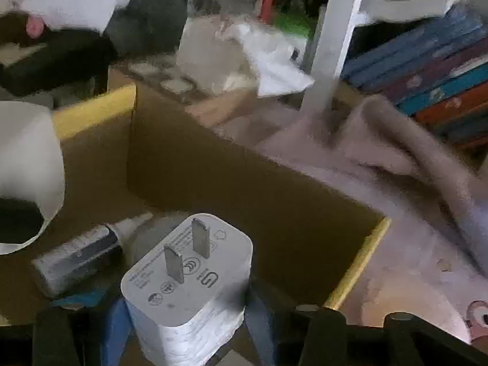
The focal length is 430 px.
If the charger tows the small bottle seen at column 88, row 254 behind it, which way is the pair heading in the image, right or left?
right
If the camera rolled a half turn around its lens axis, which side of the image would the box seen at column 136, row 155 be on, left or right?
right
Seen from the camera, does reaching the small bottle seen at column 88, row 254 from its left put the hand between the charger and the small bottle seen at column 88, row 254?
no
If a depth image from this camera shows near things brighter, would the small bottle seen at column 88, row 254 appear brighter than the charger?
no
